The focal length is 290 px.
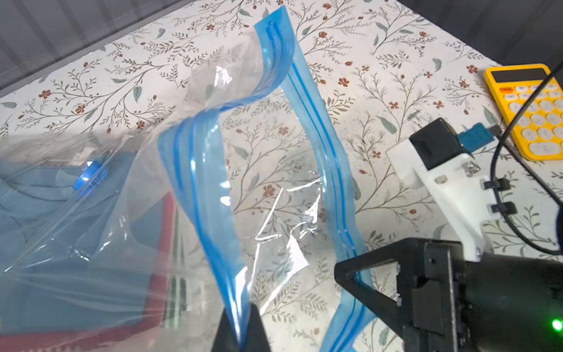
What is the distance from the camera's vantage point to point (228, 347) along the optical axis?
0.08m

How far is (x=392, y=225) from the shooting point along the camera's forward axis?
367 mm

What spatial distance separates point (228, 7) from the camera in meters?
0.52

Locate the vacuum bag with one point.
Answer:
[77,268]

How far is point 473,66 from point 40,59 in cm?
72.6

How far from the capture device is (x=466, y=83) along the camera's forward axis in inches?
18.48

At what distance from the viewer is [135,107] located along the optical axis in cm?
41.0

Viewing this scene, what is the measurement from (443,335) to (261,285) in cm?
18.7

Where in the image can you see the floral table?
(381, 35)

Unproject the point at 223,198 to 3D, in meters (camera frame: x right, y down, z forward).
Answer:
(-0.018, 0.006, 0.088)

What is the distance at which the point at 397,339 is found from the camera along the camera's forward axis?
31.7 cm

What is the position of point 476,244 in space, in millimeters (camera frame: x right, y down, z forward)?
(128, 42, 219)

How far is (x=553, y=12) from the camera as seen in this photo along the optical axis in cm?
44.8

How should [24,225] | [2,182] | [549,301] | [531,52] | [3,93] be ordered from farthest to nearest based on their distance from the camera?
[531,52]
[3,93]
[2,182]
[24,225]
[549,301]

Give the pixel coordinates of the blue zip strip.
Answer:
[205, 185]

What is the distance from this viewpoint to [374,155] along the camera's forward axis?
1.332 feet

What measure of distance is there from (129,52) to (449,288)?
52.1cm

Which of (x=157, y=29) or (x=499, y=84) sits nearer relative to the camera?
(x=499, y=84)

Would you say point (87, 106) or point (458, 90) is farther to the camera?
point (458, 90)

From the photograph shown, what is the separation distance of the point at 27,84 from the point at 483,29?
2.520 feet
